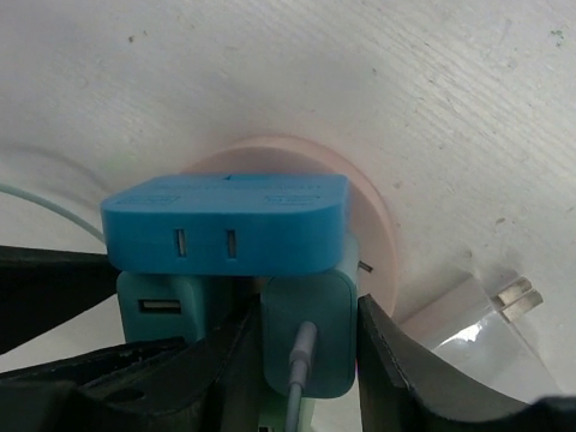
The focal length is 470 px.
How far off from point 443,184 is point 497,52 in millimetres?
51

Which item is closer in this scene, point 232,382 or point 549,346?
point 232,382

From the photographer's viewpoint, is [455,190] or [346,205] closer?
[346,205]

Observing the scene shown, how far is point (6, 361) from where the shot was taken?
0.239m

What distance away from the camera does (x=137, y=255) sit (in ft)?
0.389

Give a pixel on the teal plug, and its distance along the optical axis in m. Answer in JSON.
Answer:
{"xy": [307, 322], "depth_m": 0.130}

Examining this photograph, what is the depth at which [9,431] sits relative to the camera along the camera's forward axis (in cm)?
3.2

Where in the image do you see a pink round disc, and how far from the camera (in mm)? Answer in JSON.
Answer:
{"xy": [367, 195], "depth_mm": 171}

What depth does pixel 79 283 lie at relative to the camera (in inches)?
5.19

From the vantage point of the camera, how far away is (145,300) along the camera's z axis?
5.19 inches

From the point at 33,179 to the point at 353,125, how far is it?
13.9 cm

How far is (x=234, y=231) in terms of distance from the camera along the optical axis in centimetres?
11.2

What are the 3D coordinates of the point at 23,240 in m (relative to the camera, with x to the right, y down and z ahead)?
(-0.119, 0.011, 0.218)

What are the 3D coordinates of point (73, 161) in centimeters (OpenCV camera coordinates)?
(-9.0, -2.3, 20.5)

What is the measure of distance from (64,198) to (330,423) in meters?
0.159

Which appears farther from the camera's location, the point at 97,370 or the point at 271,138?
the point at 271,138

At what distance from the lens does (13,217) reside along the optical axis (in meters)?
0.216

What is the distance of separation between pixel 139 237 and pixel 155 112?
9.1 cm

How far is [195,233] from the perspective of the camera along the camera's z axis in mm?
114
